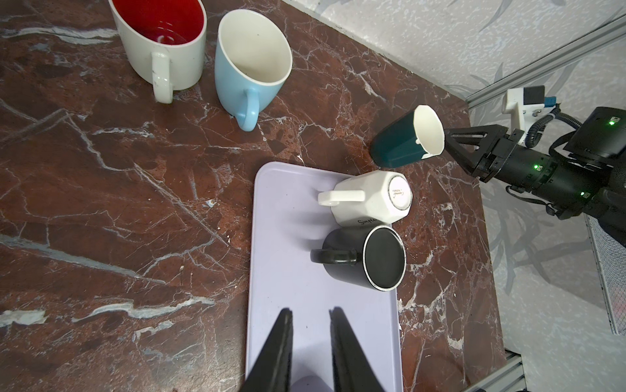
To get the teal handle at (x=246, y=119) to the black mug at (x=362, y=256), which way does it have to go in the frame: down or up? down
Is the lavender plastic tray at (x=292, y=223) within 0.1m of the gripper's fingertips by straight-line distance? (yes/no) No
To get to the teal mug at (x=411, y=139), does the white mug at (x=161, y=27) need to travel up or down in the frame? down
In the wrist camera image, does the lavender plastic tray at (x=292, y=223) need to be moved right or left to be at the white mug at (x=161, y=27)? left
If the teal mug at (x=411, y=139) were pushed to the teal handle, would it move closer to the viewer or farther from the viewer? closer
For the teal mug at (x=411, y=139) to end up at the white mug at (x=161, y=27), does it shift right or left? left
